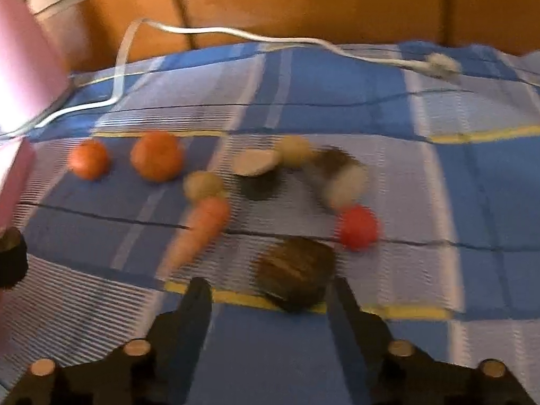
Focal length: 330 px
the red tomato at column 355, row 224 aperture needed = 2.4 cm.
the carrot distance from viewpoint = 20.4 cm.
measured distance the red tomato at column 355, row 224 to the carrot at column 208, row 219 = 9.1 cm.
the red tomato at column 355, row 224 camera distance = 17.7 cm.
